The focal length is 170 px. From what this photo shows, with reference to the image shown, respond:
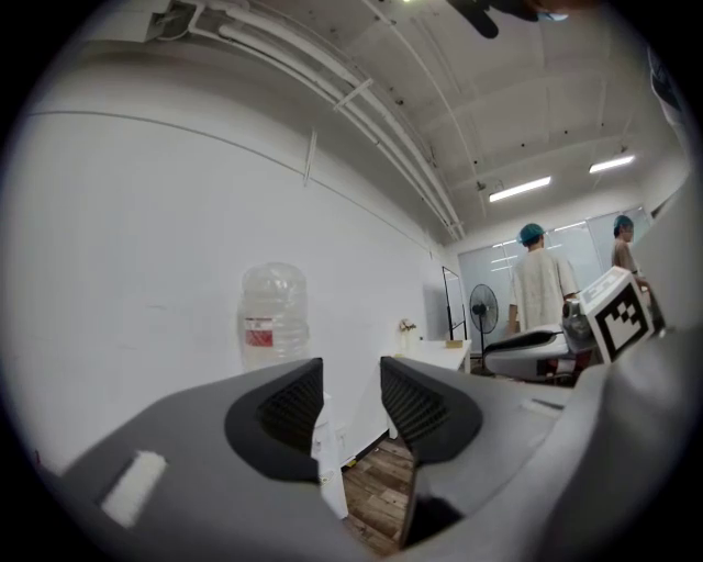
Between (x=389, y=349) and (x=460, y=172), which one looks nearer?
(x=389, y=349)

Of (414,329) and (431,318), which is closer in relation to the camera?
(414,329)

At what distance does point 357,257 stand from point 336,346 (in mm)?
665

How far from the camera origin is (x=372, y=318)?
1.256 meters

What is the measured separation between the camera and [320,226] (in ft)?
3.460

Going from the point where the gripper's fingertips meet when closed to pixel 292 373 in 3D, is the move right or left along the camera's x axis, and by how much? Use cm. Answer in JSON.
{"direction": "left", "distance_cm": 4.4}

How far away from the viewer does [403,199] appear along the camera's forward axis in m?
2.320

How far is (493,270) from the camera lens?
2.862 metres

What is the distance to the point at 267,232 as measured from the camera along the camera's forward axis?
2.585ft

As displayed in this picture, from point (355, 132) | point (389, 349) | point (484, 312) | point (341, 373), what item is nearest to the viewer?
point (341, 373)

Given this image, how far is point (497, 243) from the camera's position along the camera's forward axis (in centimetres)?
281.5

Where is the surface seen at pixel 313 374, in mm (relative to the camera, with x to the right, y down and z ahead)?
(-26, 65, 100)

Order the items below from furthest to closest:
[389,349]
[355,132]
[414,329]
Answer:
[355,132] > [414,329] > [389,349]

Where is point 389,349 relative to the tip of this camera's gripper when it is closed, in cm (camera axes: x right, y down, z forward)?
(30.1, 55.8, 122.5)

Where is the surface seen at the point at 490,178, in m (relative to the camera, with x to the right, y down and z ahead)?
(2.601, -1.900, 2.319)

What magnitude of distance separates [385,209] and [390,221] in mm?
151

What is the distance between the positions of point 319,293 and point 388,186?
6.011ft

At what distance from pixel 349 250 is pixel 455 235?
9.921 feet

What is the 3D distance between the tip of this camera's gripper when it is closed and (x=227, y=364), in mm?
745

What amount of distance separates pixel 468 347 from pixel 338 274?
1328mm

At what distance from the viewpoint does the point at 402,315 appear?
1592 mm

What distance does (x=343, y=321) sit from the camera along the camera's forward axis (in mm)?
1039

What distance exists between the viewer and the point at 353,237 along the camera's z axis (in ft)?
4.173

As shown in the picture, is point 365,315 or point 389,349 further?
point 389,349

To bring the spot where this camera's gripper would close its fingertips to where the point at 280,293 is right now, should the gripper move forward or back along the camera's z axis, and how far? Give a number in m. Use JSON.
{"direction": "forward", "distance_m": 0.428}

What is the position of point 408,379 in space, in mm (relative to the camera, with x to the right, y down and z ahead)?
(31, 57, 83)

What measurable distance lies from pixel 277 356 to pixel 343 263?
0.761 metres
